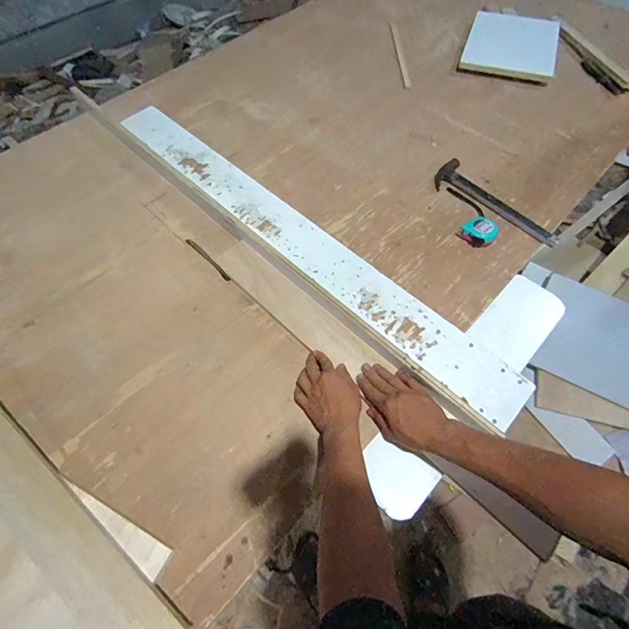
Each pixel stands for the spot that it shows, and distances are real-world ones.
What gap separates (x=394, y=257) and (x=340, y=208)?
0.617 feet

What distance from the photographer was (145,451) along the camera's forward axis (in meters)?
0.640

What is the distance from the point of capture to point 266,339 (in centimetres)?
73.1

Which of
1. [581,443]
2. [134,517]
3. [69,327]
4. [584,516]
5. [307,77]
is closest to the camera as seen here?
[584,516]

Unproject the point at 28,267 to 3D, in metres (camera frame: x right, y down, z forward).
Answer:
(-0.631, -0.104, 0.828)

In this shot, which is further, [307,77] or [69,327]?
[307,77]

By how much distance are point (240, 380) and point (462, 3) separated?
155.7 cm

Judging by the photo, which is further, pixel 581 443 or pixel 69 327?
pixel 581 443

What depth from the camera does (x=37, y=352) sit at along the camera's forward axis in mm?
730

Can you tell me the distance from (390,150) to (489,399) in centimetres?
68.1

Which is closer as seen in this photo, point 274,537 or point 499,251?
point 274,537

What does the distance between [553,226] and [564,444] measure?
2.872 feet

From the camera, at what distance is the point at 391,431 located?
598 millimetres

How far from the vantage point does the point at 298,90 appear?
3.576 feet

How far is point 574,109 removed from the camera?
987 millimetres

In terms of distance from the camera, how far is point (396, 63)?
115.1cm

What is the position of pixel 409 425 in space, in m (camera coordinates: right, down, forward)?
(0.144, 0.167, 0.564)

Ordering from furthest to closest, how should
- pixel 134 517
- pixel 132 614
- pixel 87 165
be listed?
pixel 87 165 → pixel 134 517 → pixel 132 614

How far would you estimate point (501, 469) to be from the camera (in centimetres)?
44.9

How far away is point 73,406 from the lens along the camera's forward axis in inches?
26.64

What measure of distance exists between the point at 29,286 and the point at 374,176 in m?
0.827

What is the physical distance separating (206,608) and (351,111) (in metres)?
1.173

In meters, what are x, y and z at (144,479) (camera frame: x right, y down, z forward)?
(-0.274, 0.265, 0.616)
